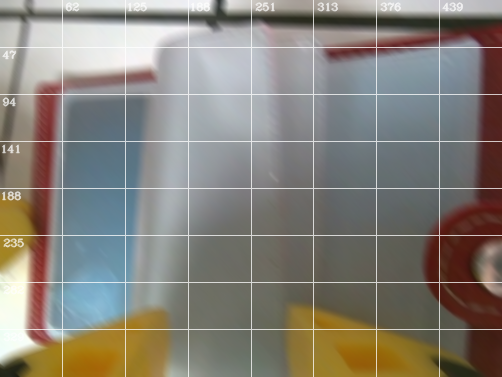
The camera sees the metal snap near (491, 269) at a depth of 2.3 in.
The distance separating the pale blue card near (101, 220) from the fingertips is 2.3 in.
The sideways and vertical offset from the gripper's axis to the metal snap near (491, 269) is 1.8 in to the right and 1.4 in up.
